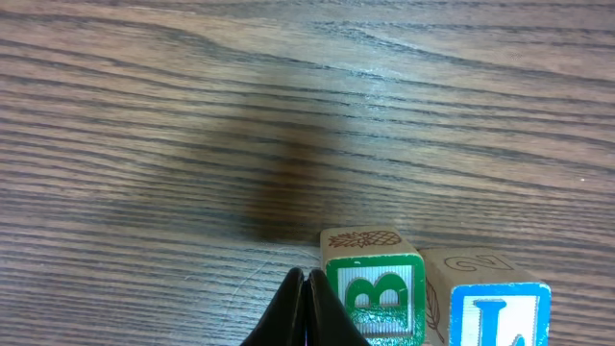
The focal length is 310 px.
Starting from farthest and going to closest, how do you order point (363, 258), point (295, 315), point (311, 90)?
point (311, 90)
point (363, 258)
point (295, 315)

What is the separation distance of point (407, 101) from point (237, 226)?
80 millimetres

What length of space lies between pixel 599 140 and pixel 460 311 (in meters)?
0.088

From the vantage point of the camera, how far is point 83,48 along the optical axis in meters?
0.113

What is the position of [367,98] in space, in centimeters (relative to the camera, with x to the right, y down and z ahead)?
(2.3, -2.7, 11.5)

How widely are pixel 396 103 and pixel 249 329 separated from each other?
10.6cm

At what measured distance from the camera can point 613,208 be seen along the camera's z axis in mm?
120

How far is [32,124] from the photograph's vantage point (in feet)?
0.382

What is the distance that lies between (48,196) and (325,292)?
0.377 ft

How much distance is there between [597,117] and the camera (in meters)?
0.116

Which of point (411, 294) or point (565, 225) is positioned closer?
point (411, 294)

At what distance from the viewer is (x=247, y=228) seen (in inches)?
4.76

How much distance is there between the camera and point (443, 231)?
0.121 meters

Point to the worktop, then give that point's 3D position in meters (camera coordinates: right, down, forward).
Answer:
(144,114), at (-0.060, -0.021, 0.116)

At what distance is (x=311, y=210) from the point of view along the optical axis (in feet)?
0.394

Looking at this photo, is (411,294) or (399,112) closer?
(411,294)

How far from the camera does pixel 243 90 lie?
0.378 feet

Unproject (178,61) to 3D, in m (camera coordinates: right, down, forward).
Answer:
(-0.046, -0.041, 0.114)
